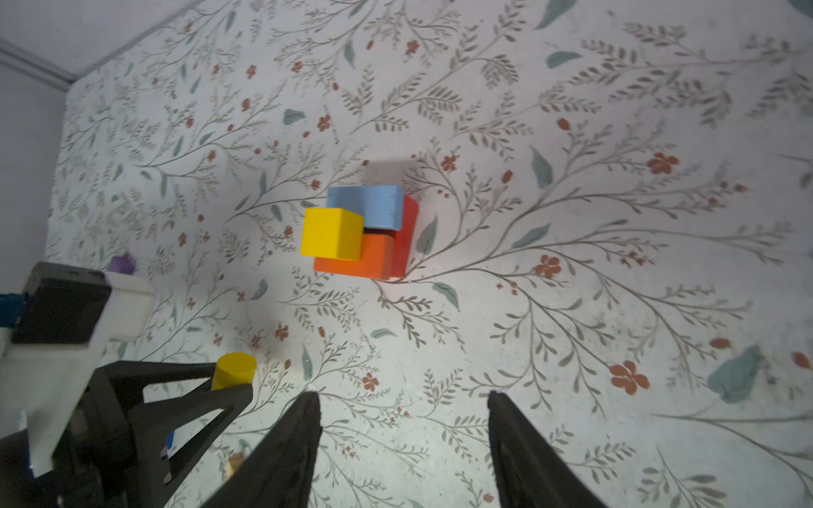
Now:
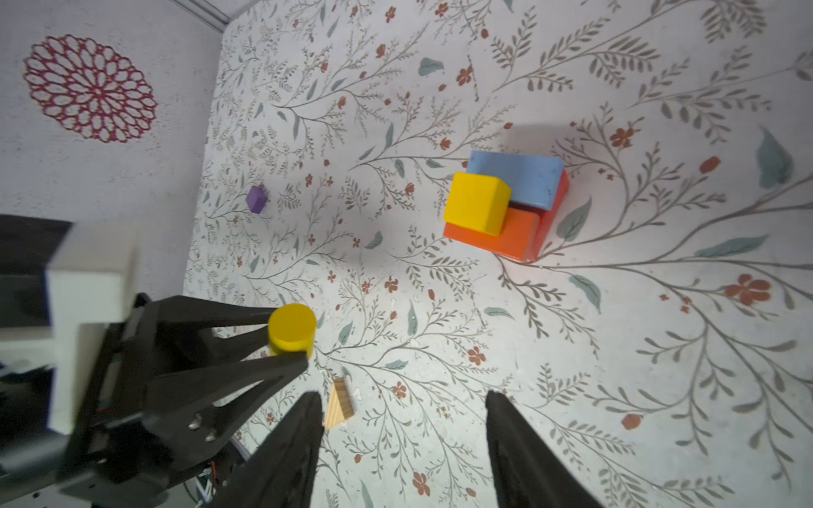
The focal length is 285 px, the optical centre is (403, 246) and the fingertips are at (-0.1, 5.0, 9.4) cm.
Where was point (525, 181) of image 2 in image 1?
[372, 208]
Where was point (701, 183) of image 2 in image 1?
[505, 191]
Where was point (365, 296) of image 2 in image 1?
[256, 352]
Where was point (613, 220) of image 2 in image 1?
[454, 230]
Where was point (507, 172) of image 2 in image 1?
[356, 202]
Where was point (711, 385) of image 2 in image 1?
[542, 350]
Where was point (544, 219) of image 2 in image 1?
[399, 239]
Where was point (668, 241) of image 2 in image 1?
[493, 239]
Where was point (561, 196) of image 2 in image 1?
[413, 217]
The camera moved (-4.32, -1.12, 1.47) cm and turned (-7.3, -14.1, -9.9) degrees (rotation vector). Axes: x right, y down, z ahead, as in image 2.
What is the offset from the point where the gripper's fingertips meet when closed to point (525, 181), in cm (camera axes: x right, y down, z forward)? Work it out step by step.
Same point in image 1: (372, 208)
Lens distortion: small
Without the rotation = (372, 208) rotated by (7.3, 14.1, 9.9) degrees = (453, 171)
Parallax in x = 453 - 525 = -72 px
Pixels from centre = 453 - 403 = 50 px
Depth = (focal length × move right - pixels from centre × move ahead) / parallax = (285 × (-4.32) - 50 × 1.47) / (-72) = (-1231.2 - 73.5) / (-72) = -1304.7 / (-72) = 18.1 cm
Right of the camera ≈ 7.8 cm
Down from the camera ≈ -3.9 cm
Offset = (right, down, depth) - fingertips = (7.8, -3.9, 18.1) - (-0.1, 5.0, 9.4) = (7.9, -8.9, 8.7) cm
Would closing now pinch that exact spot? no
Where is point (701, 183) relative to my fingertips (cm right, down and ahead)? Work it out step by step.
Same point in image 1: (505, 191)
Lens distortion: small
Without the rotation = (505, 191) rotated by (7.3, 14.1, 9.9) degrees = (612, 170)
Parallax in x = 612 - 701 = -89 px
Pixels from centre = 612 - 403 = 209 px
Depth = (focal length × move right - pixels from centre × move ahead) / parallax = (285 × (-4.32) - 209 × 1.47) / (-89) = (-1231.2 - 307.23) / (-89) = -1538.43 / (-89) = 17.3 cm
Right of the camera ≈ 18.2 cm
Down from the camera ≈ -3.6 cm
Offset = (right, down, depth) - fingertips = (18.2, -3.6, 17.3) - (-0.1, 5.0, 9.4) = (18.3, -8.6, 7.9) cm
Would closing now pinch that exact spot? no
